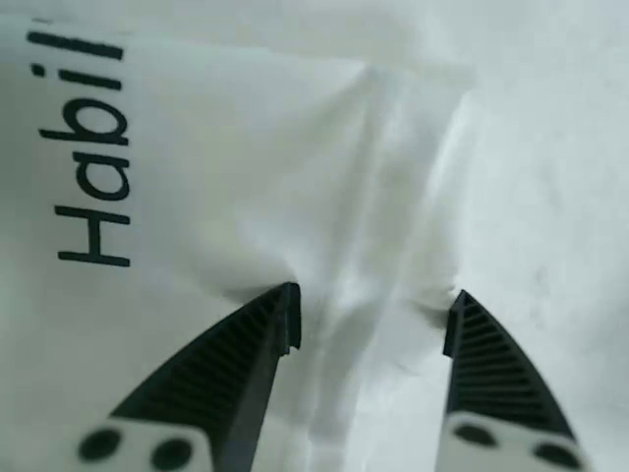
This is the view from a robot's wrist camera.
How far does the camera sit from the spot at column 296, row 145, in m? Format: JSON

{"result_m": 0.114}

Measure the straight-line distance from the spot at column 196, row 362 to the spot at column 405, row 116. (in m) Format: JSON

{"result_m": 0.076}

From where the camera sits, does the spot at column 196, row 362 lie nearer than the spot at column 231, row 262? Format: JSON

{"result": true}

i need the depth for the spot at column 405, row 116
(in m) Format: JSON

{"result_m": 0.110}

Compute the depth of the spot at column 21, row 231 in camera coordinates. (in m) Format: JSON

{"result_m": 0.124}

